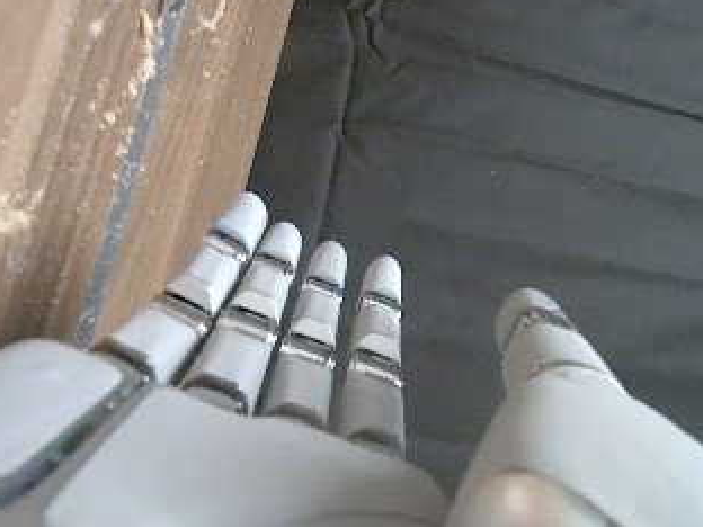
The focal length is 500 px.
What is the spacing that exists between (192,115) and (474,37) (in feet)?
1.208

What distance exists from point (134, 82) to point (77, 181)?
0.184 ft

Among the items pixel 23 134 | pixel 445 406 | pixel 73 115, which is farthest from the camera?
pixel 445 406

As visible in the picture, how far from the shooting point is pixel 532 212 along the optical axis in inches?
21.66

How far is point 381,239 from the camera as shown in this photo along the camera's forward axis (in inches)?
21.09

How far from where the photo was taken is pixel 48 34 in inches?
6.64

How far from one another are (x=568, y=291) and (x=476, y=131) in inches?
7.49

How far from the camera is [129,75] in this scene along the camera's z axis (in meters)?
0.228

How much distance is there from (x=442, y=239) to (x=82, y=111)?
0.400m

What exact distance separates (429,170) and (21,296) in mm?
430

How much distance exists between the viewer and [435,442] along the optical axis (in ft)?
1.704

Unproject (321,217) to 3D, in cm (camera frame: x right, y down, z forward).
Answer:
(-3.2, -4.3, 53.4)

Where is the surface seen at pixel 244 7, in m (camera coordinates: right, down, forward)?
(-0.078, -0.171, 0.382)

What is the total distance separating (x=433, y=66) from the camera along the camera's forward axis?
55.9cm

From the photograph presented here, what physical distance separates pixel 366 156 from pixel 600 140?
262 millimetres

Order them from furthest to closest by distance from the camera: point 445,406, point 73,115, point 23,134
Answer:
point 445,406 > point 73,115 > point 23,134

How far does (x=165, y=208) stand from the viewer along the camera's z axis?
309mm

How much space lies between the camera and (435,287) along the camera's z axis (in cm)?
53.5

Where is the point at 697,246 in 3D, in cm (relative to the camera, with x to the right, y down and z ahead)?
(38.7, -1.6, 56.0)

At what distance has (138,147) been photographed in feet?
0.829

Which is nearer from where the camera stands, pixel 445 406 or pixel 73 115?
pixel 73 115

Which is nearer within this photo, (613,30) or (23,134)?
(23,134)
